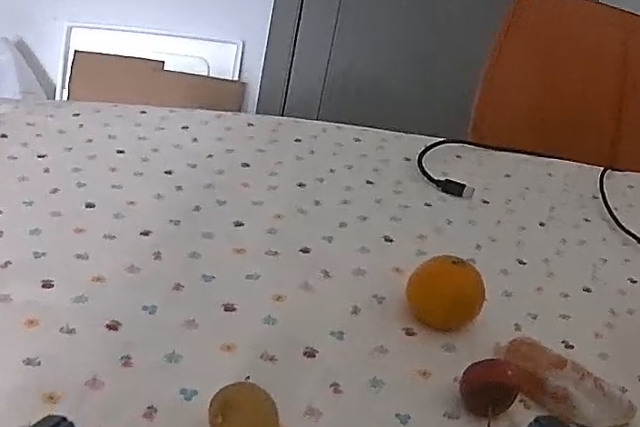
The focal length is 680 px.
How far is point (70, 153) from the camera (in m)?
0.445
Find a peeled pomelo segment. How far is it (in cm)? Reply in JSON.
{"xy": [571, 392], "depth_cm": 28.6}
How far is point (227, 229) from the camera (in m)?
0.387
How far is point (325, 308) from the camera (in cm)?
33.5
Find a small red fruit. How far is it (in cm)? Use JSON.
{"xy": [487, 388], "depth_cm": 27.5}
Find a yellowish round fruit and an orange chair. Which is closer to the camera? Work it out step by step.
Yellowish round fruit: pixel (244, 420), depth ≈ 23.4 cm
Orange chair: pixel (621, 100), depth ≈ 81.4 cm
Depths: 23.4 < 81.4
Answer: yellowish round fruit
